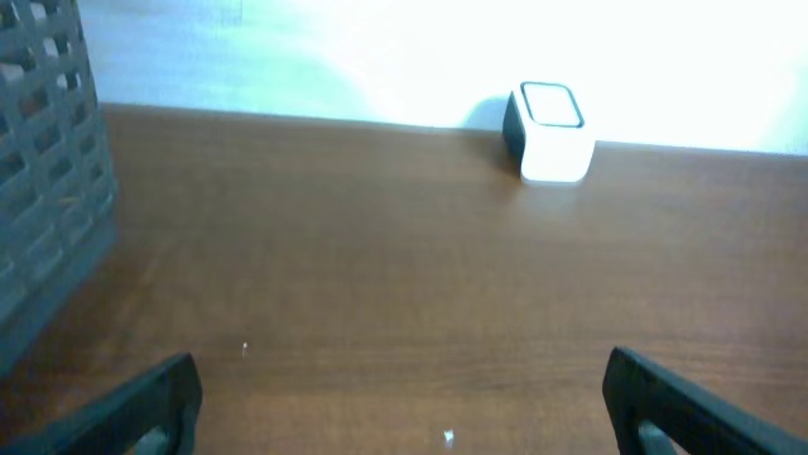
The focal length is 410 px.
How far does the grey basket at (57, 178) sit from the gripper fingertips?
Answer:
0.301 m
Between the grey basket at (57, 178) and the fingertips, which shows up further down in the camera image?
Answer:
the fingertips
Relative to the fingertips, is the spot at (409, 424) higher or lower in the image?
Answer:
lower
